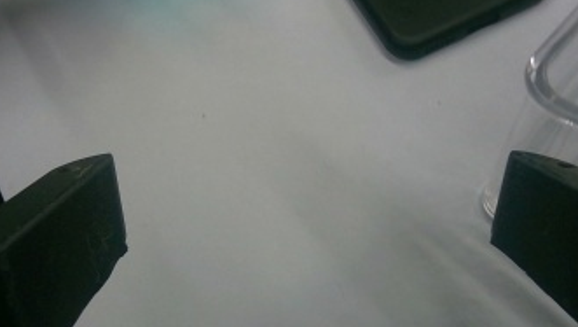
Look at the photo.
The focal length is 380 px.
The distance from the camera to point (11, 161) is 22.2 centimeters.
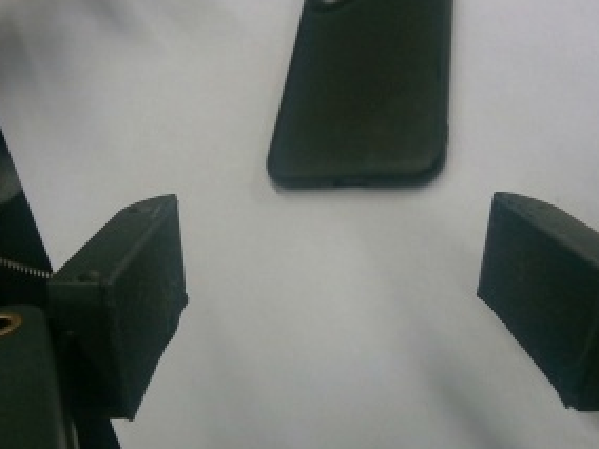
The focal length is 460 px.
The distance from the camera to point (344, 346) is 16.7 centimeters.
